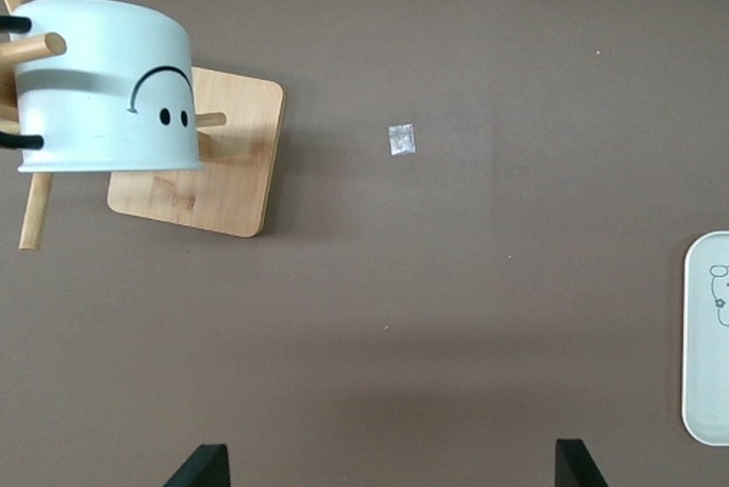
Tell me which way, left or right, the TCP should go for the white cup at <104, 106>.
Left.
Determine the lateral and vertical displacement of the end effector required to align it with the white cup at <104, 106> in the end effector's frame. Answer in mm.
154 millimetres to the left, 122 millimetres up.
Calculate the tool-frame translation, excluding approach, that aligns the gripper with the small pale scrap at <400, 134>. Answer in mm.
22 millimetres to the left, 138 millimetres up.
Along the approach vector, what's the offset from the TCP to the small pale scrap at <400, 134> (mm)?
About 415 millimetres.
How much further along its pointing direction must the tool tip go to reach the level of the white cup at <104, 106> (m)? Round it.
About 0.12 metres.
